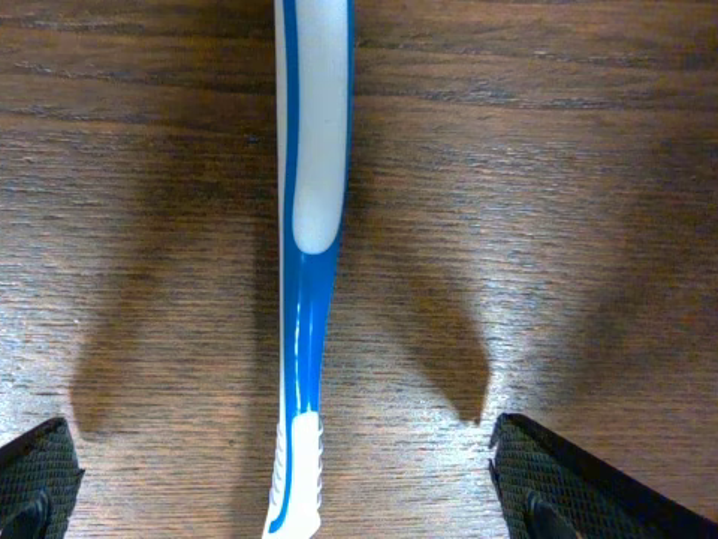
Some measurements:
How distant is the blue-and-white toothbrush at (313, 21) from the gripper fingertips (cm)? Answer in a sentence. The gap between the jaw tips and the blue-and-white toothbrush at (313, 21) is about 7.4 cm.
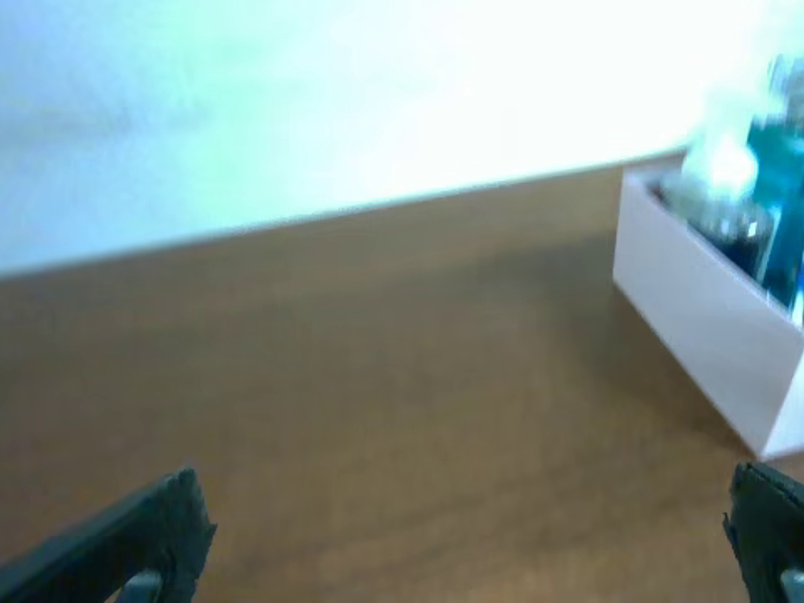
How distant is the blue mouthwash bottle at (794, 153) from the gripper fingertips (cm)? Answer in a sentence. The gap between the jaw tips and the blue mouthwash bottle at (794, 153) is about 31.6 cm.
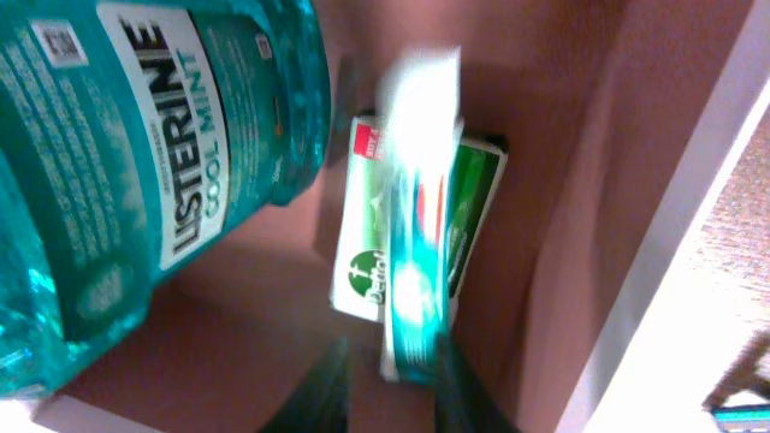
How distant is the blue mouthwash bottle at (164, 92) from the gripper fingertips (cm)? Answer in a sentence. The gap between the jaw tips and the blue mouthwash bottle at (164, 92) is about 7.6 cm.
